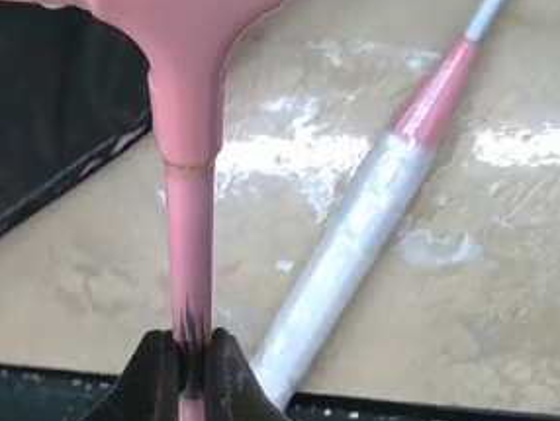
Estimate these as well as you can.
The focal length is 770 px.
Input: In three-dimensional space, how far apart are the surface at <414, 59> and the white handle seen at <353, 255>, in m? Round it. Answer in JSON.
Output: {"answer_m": 0.09}
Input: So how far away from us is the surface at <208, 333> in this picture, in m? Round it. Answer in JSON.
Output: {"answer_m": 0.13}
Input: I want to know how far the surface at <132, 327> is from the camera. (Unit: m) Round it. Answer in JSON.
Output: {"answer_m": 0.43}
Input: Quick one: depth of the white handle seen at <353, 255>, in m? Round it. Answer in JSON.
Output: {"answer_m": 0.34}
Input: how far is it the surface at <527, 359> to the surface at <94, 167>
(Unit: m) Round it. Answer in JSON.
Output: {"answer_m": 0.23}
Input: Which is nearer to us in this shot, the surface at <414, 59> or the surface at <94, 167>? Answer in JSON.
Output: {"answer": "surface at <414, 59>"}
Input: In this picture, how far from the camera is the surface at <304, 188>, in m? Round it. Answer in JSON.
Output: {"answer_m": 0.36}
